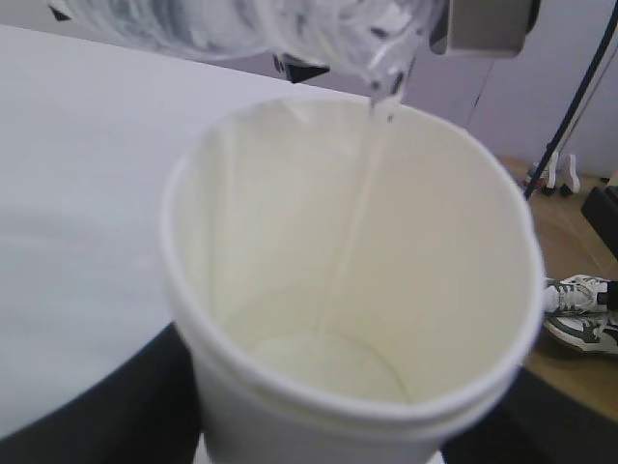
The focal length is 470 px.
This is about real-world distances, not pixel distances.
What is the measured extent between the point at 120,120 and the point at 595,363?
54.83 inches

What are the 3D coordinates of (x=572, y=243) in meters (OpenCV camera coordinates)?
(0.978, 0.100, 1.780)

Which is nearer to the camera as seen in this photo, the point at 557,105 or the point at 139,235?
the point at 139,235

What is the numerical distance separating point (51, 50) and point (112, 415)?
492 mm

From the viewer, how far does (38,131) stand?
1.125ft

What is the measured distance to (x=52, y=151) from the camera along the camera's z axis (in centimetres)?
32.7

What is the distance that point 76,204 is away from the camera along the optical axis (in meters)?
0.287

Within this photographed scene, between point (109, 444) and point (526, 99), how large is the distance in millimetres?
2233

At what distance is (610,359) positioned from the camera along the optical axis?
132.5 cm

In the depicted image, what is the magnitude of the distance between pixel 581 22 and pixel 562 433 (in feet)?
7.124

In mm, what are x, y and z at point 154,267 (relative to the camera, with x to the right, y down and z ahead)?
(-83, 28, 258)

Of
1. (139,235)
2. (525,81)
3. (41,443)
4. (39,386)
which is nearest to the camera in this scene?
(41,443)

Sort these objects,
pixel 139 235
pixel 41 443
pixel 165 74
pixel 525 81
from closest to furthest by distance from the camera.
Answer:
pixel 41 443
pixel 139 235
pixel 165 74
pixel 525 81

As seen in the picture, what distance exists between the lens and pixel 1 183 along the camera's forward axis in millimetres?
290

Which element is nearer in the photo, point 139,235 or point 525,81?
point 139,235

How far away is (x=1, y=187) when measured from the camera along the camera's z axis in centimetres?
28.7

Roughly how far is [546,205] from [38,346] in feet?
6.812

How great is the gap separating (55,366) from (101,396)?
15.6cm

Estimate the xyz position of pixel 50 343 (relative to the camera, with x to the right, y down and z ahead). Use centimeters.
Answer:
(-11.3, 5.6, 20.9)

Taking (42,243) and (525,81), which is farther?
(525,81)

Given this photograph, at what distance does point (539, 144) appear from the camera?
2.146 metres

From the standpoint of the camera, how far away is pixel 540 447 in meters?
0.061

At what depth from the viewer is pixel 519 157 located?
86.31 inches
